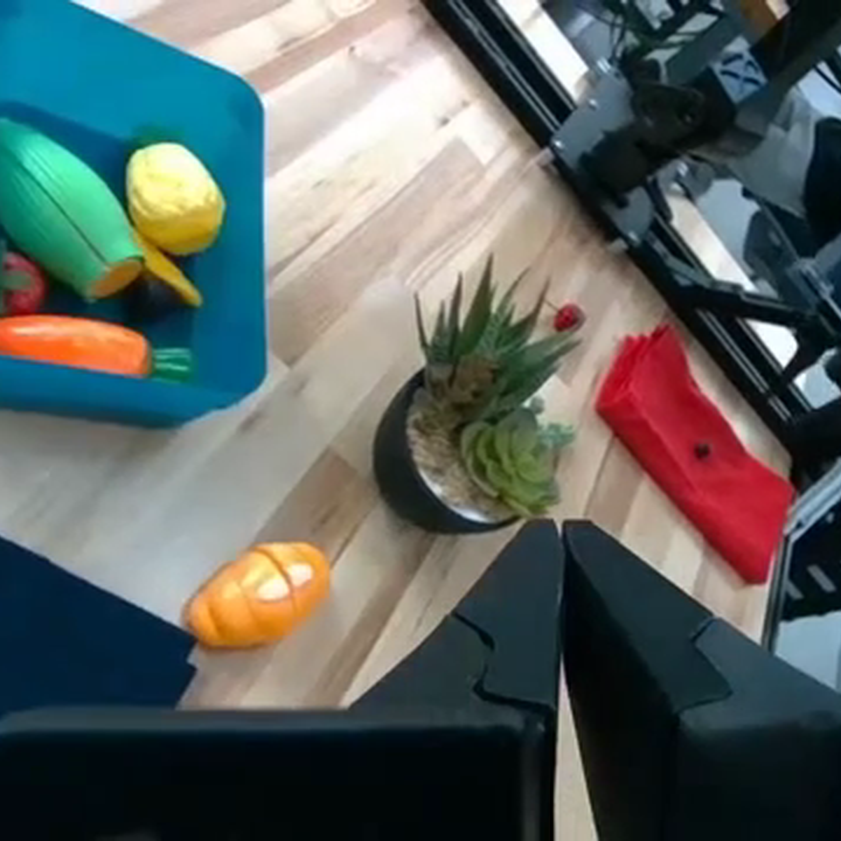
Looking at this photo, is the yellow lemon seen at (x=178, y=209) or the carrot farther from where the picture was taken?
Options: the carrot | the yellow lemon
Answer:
the yellow lemon
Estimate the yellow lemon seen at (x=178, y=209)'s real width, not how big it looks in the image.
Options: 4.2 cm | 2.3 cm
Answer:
4.2 cm
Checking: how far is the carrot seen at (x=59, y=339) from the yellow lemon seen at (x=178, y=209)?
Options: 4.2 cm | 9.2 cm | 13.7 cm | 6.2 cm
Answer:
9.2 cm
